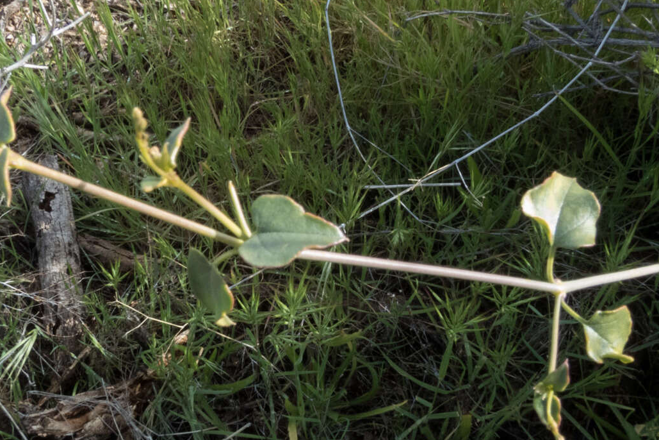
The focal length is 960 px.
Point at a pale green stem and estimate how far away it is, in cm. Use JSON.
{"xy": [590, 279], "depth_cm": 24.3}
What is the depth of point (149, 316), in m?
0.46
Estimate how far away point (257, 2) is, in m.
0.55
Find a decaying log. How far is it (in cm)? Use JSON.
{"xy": [55, 260], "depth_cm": 48.2}
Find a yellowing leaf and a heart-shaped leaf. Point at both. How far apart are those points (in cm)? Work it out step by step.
Yellowing leaf: pixel (563, 211), depth ~ 25.3 cm
Heart-shaped leaf: pixel (285, 232), depth ~ 21.5 cm
Gap across the image ~ 7.3 cm
Depth gap = 25.3 - 21.5 = 3.8 cm
Total distance = sqrt(gap across the image**2 + depth gap**2) = sqrt(7.3**2 + 3.8**2) = 8.2 cm
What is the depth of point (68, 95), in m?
0.55
